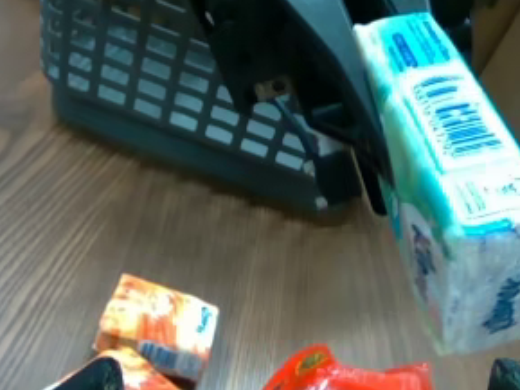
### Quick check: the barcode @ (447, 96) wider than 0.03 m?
no

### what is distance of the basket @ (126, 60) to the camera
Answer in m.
Roughly 0.528 m from the viewpoint.

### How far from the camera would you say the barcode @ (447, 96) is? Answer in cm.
About 12.9 cm from the camera.

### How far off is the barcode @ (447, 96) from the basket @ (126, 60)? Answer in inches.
roughly 17.8 in

